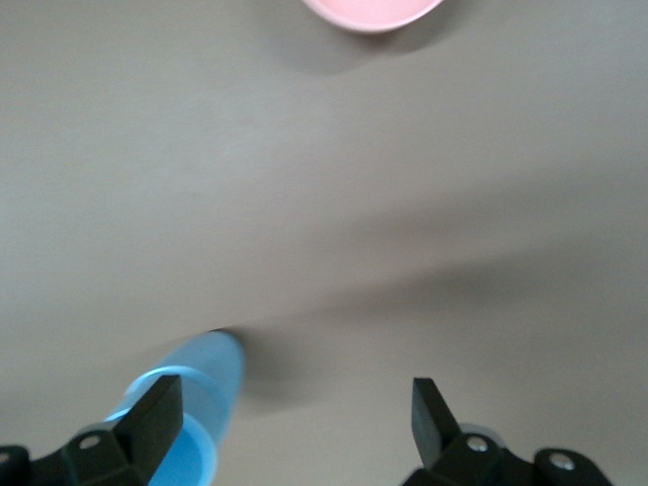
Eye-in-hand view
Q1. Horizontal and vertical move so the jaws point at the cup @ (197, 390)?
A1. Left: 7.7 centimetres, then down: 5.3 centimetres.

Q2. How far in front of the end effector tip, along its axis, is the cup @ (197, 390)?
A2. 10.2 centimetres.

